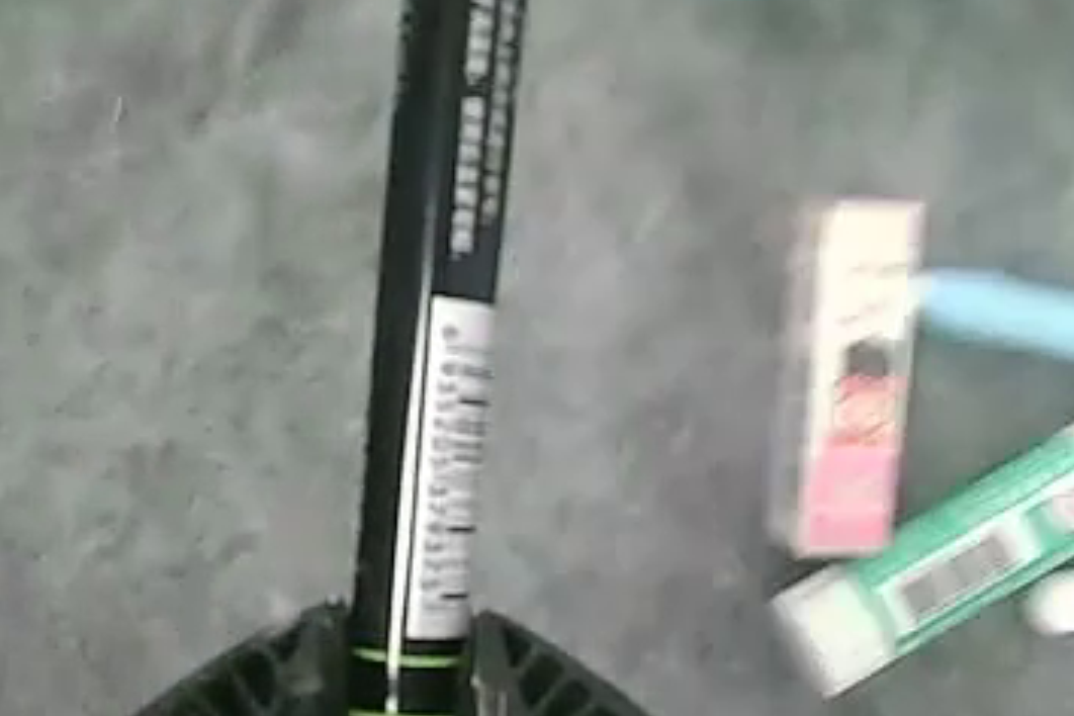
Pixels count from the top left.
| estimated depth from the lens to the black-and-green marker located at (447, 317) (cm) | 12.3 |
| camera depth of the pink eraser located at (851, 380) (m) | 0.225 |
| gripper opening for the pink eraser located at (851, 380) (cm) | 2.0 |
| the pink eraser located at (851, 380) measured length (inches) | 2.4 |
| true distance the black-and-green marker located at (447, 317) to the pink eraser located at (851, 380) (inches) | 4.7 |
